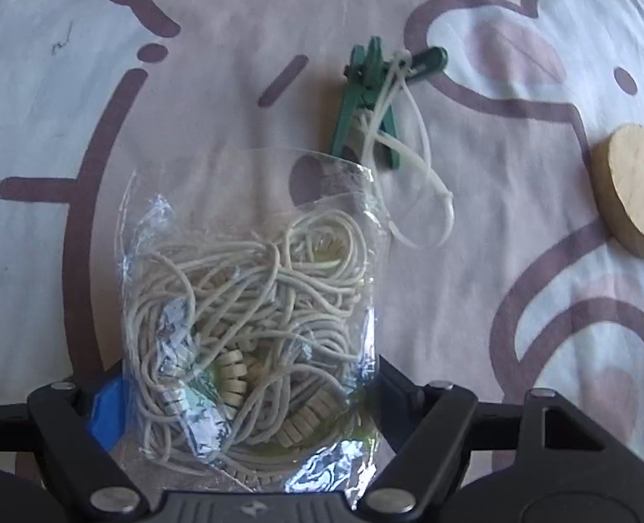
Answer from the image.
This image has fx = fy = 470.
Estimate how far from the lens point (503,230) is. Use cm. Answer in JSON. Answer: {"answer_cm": 18.1}
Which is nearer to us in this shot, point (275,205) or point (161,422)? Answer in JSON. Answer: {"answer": "point (161,422)"}
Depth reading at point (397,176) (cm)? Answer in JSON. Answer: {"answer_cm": 18.1}
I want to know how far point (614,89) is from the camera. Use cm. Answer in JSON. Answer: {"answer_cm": 21.8}
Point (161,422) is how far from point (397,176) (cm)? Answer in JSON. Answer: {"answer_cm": 12.5}
